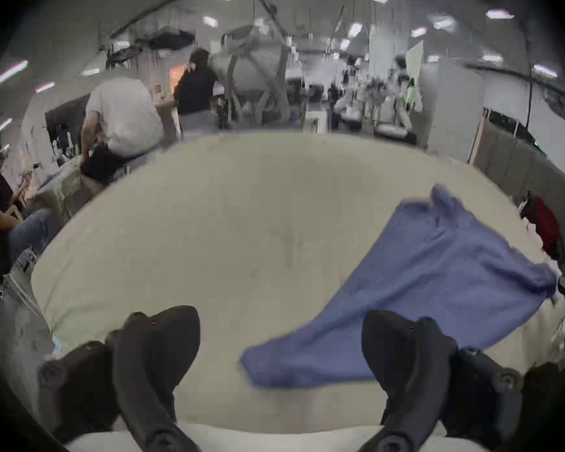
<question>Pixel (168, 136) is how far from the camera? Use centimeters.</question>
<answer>148</answer>
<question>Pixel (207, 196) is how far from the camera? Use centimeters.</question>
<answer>41</answer>
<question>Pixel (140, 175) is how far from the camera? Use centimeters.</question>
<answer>58</answer>
